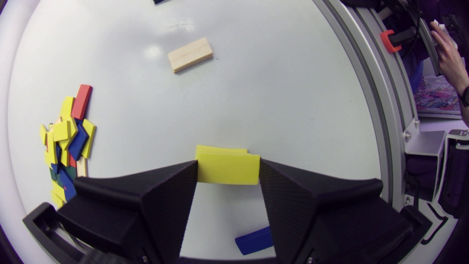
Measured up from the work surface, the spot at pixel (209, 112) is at 0.000 m.
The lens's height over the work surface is 0.146 m.
